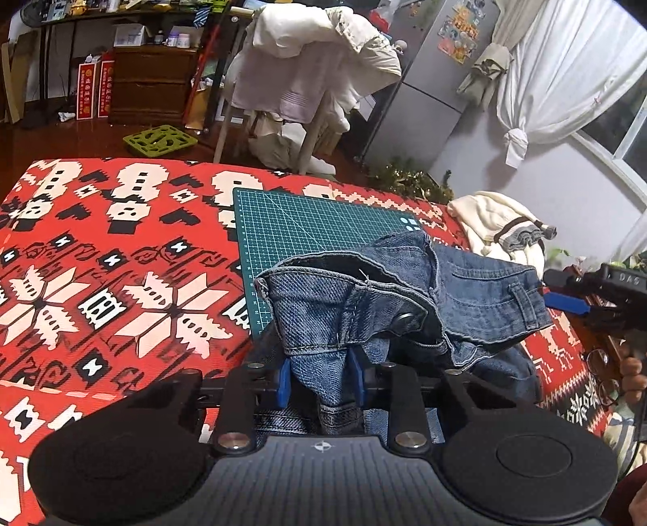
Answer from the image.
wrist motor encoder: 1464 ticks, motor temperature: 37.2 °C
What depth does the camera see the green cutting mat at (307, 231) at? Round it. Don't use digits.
Thirty-five centimetres
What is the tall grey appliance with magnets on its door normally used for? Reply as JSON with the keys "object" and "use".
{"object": "refrigerator", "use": "keeping food and drinks cold"}
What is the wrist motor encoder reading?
The wrist motor encoder reads 1464 ticks.
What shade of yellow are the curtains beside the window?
They're white, not yellow.
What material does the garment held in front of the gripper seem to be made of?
It seems to be made of blue denim.
